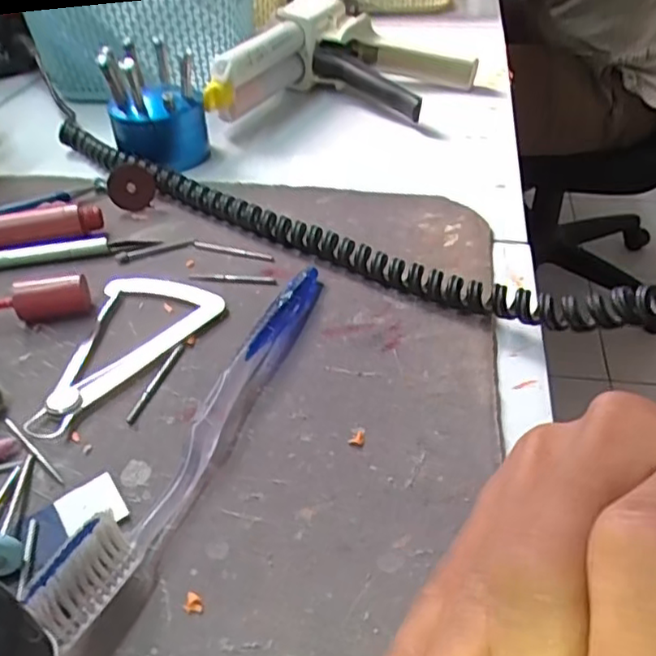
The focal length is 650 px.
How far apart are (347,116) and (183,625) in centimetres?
39.9

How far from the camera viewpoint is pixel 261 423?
0.239 m

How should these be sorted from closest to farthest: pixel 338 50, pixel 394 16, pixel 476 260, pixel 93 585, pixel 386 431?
pixel 93 585 → pixel 386 431 → pixel 476 260 → pixel 338 50 → pixel 394 16

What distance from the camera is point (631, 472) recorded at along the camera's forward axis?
119 millimetres

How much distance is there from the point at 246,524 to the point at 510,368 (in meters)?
0.123

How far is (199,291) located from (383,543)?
0.150 meters

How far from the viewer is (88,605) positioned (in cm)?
17.4

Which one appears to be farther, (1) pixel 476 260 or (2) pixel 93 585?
(1) pixel 476 260

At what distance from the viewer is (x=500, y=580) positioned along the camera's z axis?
106mm

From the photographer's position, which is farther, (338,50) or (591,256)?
(591,256)

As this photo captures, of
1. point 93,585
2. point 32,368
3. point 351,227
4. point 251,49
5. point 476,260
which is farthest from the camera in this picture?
point 251,49

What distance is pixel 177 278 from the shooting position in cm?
31.0

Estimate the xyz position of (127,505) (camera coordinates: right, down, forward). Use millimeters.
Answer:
(-65, 58, 211)

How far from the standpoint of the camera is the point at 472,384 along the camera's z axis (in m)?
0.252

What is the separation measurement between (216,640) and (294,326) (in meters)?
0.134

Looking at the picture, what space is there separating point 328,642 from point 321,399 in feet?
0.301

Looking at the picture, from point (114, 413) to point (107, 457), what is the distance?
0.069 ft

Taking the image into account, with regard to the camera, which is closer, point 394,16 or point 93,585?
point 93,585

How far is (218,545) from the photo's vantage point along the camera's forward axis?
7.91 inches

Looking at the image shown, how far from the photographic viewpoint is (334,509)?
21.1 cm

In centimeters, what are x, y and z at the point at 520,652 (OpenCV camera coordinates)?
(3.0, 5.1, 10.1)

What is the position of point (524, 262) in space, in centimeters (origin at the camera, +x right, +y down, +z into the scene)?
(9.7, -3.2, 32.0)

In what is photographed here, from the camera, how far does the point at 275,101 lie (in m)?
0.517
